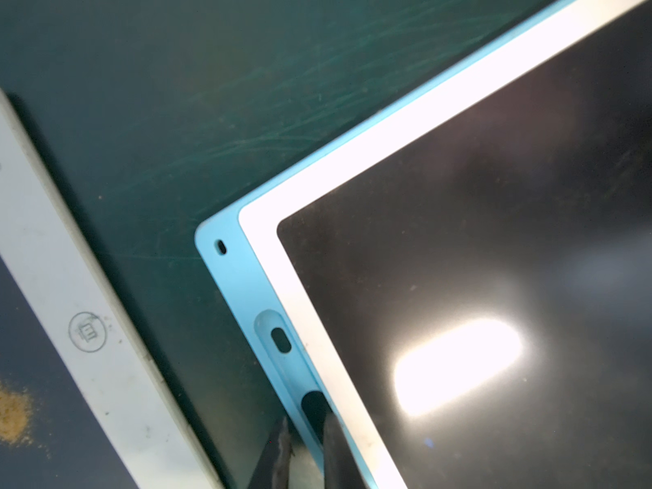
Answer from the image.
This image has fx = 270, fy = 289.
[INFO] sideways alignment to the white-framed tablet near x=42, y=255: Left: 8.8 centimetres
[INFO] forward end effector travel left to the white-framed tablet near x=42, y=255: 2.1 centimetres
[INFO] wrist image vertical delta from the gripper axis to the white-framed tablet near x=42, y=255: Up: 5.0 centimetres
